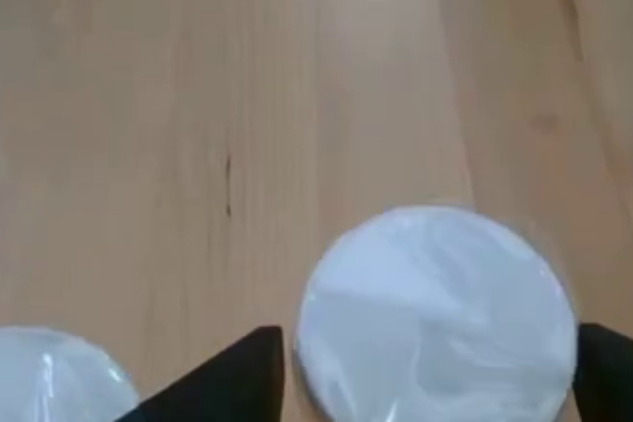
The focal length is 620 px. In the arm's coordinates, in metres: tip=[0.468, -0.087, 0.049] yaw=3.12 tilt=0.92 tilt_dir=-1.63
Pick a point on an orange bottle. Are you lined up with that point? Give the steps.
Orange bottle: pixel (435, 352)
Where the gripper would land if it went straight down: (445, 357)
Gap right in the image ≈ -0.004 m
Gap up in the image ≈ -0.006 m
Image right, in the arm's axes = (cos(yaw), sin(yaw)) = (cos(3.12), sin(3.12)) = (-1.000, 0.022)
Image up, in the arm's axes = (-sin(yaw), cos(yaw)) = (-0.022, -1.000)
Move = gap right × image right + gap up × image up = -0.004 × (-1.000, 0.022) + (-0.006) × (-0.022, -1.000) = (0.004, 0.006) m
New position = tip + move = (0.468, -0.087) + (0.004, 0.006) = (0.472, -0.081) m
Distance to move = √(0.004² + 0.006²) = 0.007 m
Lined up (within 0.02 m)? 0.007 < 0.02, so yes
